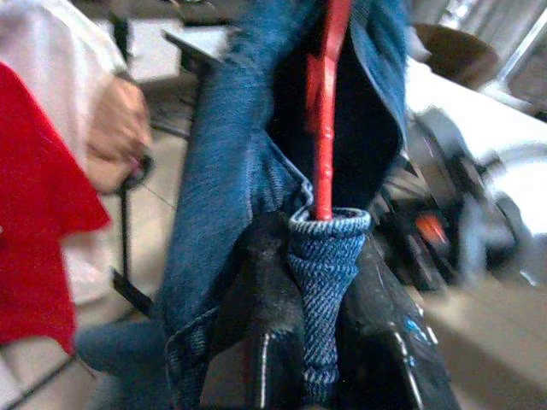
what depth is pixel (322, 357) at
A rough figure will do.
Around 6 cm
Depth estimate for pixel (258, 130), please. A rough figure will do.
Around 11 cm
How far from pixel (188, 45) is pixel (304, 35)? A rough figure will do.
Around 59 cm
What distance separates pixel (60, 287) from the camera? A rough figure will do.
Around 58 cm
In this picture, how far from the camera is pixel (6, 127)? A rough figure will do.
Around 37 cm
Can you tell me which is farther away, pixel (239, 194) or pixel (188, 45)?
Pixel (188, 45)
